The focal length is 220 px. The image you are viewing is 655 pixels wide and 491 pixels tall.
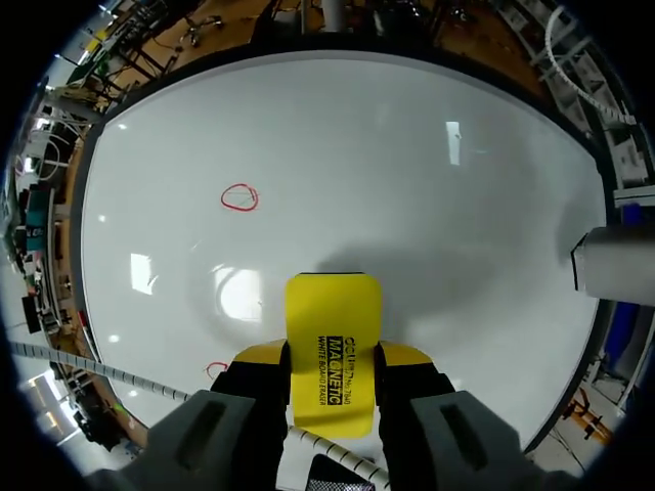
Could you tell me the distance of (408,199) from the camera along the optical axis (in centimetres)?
14.3

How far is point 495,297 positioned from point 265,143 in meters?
0.226

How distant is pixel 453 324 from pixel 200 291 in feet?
0.695

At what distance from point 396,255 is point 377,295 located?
0.184ft

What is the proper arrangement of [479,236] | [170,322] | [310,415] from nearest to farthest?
[310,415], [479,236], [170,322]

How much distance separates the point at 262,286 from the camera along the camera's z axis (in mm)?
154

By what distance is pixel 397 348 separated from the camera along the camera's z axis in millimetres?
90

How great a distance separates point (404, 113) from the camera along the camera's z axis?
139 millimetres

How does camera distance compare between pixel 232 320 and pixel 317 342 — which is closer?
pixel 317 342

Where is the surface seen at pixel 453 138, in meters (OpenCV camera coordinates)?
(0.098, -0.090, 0.137)

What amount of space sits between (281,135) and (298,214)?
65mm

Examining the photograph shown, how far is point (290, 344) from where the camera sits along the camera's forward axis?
0.308ft

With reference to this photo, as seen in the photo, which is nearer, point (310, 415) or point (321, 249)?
point (310, 415)

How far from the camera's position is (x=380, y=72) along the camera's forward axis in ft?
0.452

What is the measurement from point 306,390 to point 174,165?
0.711 feet

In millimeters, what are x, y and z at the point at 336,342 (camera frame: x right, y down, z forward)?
(2, 42, 93)

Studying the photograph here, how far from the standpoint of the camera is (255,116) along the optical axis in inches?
5.81

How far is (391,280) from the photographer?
147 millimetres

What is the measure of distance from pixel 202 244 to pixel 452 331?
21.7 centimetres

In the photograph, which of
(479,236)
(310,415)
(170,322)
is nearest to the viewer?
(310,415)

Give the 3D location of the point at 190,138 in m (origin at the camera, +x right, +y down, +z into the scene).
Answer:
(-0.136, -0.107, 0.153)

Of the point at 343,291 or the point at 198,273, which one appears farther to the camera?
the point at 198,273

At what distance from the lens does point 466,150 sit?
0.449 ft
